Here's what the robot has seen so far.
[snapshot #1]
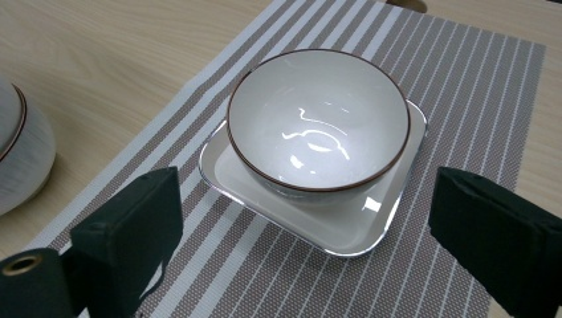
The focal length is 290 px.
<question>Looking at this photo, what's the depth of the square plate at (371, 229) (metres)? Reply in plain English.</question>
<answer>I'd say 0.205 m.</answer>
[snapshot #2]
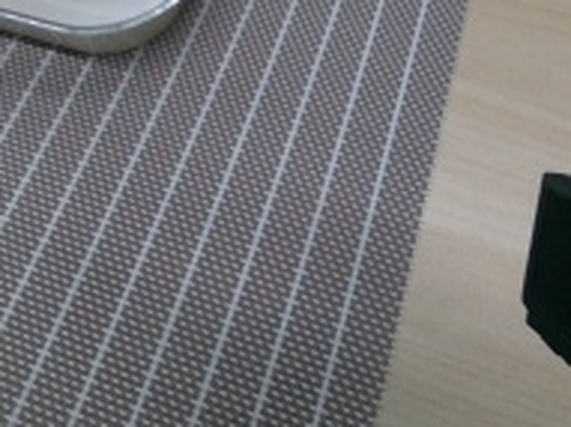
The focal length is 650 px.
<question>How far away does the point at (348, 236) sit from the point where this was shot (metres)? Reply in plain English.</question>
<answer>Roughly 0.167 m.</answer>
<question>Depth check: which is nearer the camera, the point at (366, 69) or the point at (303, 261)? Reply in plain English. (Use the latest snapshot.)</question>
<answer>The closer one is the point at (303, 261).</answer>
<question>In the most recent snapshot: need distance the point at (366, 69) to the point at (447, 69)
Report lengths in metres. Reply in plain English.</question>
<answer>I get 0.023 m.</answer>
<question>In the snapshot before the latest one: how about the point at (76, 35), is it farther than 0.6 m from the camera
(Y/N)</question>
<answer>N.</answer>
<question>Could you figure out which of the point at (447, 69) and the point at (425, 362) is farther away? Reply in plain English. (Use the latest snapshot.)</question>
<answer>It's the point at (447, 69).</answer>
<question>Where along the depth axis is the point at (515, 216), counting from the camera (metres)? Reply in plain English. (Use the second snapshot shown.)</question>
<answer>0.174 m.</answer>
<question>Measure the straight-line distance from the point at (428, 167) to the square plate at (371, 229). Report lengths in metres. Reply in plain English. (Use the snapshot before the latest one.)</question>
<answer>roughly 0.076 m</answer>
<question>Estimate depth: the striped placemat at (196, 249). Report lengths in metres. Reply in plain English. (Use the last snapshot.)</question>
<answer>That's 0.163 m.</answer>
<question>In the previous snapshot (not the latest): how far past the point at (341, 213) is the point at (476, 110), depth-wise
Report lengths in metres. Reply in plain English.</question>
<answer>My estimate is 0.045 m.</answer>
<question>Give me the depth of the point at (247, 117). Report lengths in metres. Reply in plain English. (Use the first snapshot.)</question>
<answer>I'd estimate 0.200 m.</answer>
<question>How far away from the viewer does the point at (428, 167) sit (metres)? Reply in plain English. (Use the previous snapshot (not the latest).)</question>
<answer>Depth: 0.234 m.</answer>
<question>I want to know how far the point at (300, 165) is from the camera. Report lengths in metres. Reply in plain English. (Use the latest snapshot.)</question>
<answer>Approximately 0.175 m.</answer>
